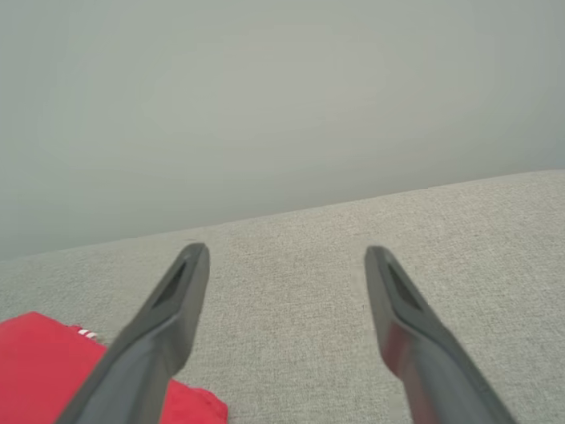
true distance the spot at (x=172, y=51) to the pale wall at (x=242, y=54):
9 cm
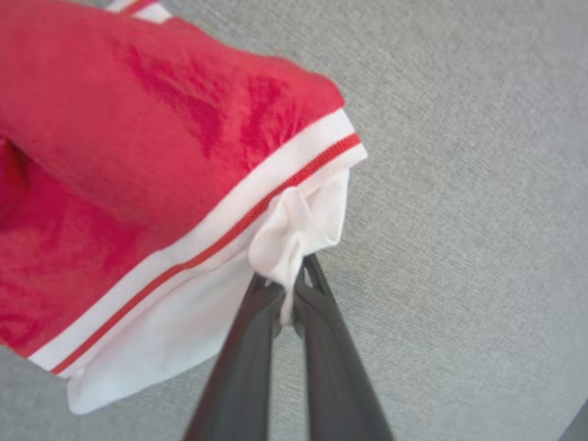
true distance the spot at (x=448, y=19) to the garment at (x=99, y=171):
17 cm
